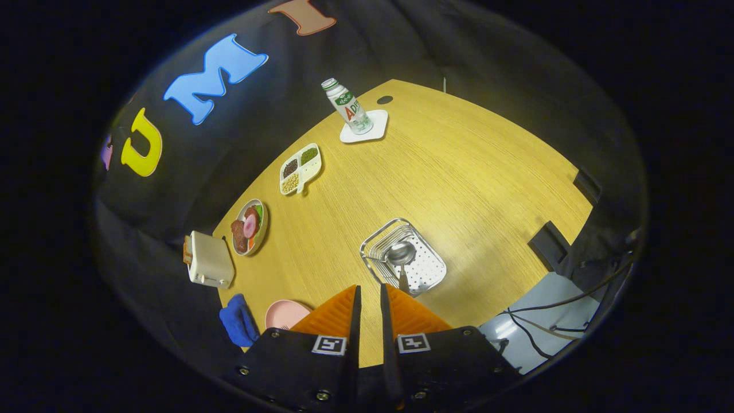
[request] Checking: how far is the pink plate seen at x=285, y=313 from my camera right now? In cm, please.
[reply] 33.2 cm.
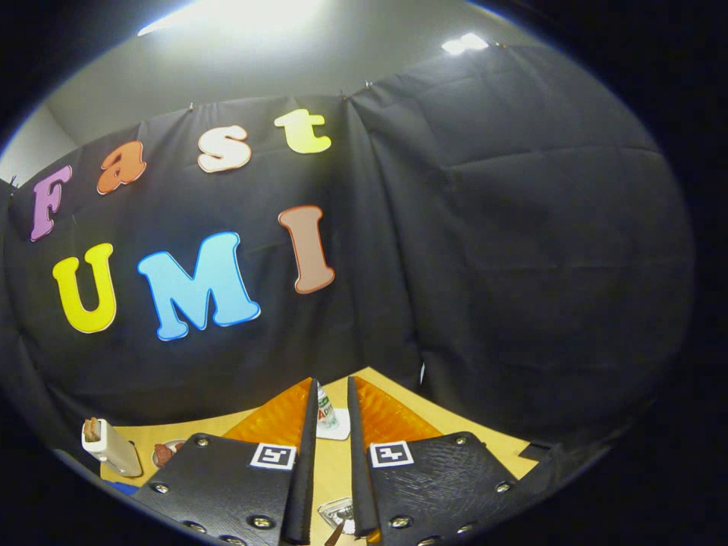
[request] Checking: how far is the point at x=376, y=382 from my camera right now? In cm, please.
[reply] 85.4 cm.
